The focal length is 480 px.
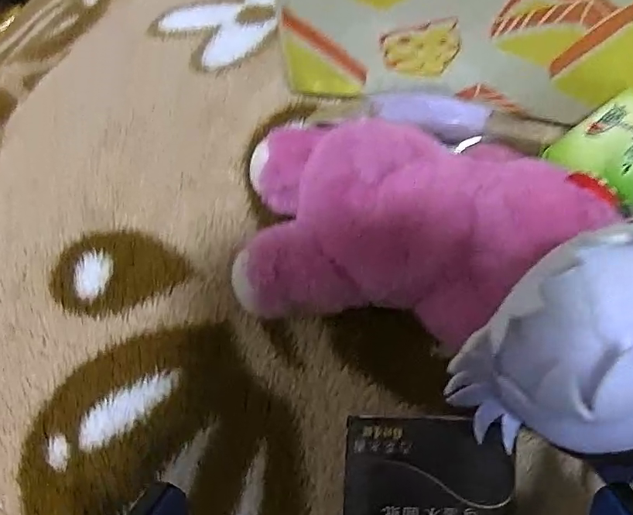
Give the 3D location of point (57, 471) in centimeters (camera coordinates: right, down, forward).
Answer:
(-9.3, 6.8, 13.6)

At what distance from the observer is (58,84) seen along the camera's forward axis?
0.234 m

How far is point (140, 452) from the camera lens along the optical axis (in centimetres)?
13.7

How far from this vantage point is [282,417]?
0.139 metres

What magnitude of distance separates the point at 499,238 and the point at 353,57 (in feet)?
0.300

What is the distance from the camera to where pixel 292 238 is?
13.5 cm

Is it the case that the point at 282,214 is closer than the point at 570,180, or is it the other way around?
the point at 570,180

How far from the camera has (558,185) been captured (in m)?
0.114

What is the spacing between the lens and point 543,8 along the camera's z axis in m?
0.129

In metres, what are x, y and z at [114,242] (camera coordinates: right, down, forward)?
(-0.077, -0.008, 0.170)

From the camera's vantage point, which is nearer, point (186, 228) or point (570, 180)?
point (570, 180)

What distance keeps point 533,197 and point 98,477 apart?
0.515ft

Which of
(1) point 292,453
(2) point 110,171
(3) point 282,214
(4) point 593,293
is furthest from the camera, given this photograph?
(2) point 110,171

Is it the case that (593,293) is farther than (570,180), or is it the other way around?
(570,180)

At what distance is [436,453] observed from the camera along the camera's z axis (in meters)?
0.111

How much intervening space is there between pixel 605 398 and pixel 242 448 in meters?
0.104

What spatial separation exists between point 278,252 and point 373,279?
0.029m

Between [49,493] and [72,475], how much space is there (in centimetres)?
1.3

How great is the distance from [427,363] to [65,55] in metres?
0.275

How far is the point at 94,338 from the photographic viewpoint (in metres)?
0.155

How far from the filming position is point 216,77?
204mm

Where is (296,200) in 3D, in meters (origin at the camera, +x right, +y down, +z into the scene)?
(-0.006, -0.017, 0.147)

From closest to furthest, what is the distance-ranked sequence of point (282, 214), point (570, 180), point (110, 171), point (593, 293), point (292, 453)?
point (593, 293) → point (570, 180) → point (292, 453) → point (282, 214) → point (110, 171)
